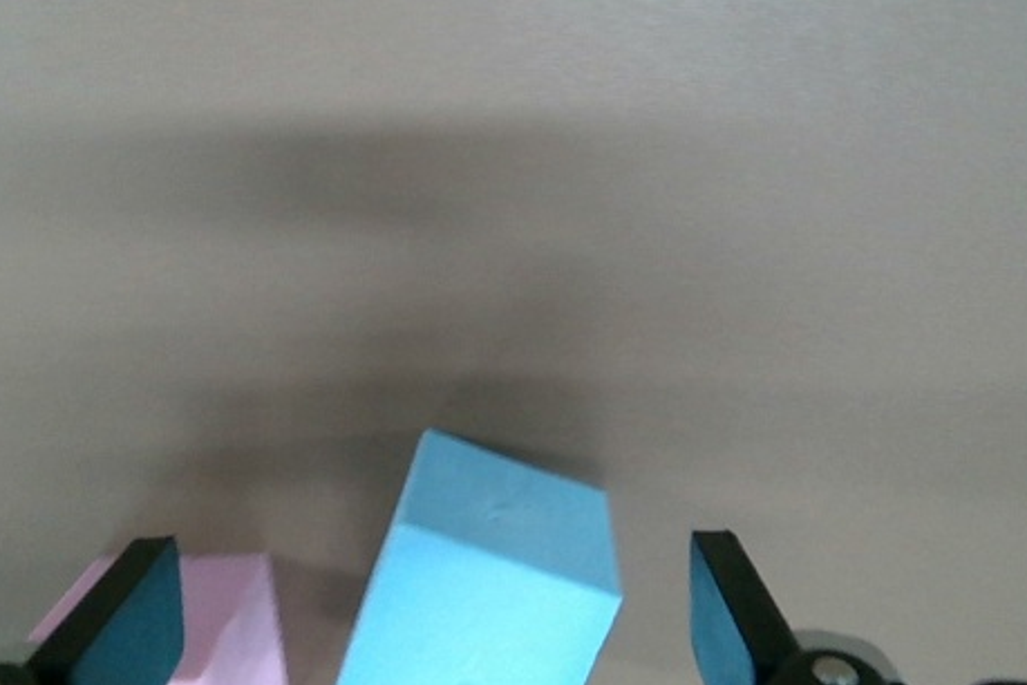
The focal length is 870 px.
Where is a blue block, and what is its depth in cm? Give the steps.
Location: (495, 589)
Endpoints: (373, 570), (599, 651)
Apparent size = √((599 - 373)² + (651 - 570)²) = 240 px
Actual size ≈ 6.2 cm
Distance = focal length × actual size / apparent size = 870 × 6.2 / 240 = 22.5 cm
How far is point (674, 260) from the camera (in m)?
0.255
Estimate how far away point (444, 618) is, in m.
0.225
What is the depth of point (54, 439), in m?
0.277
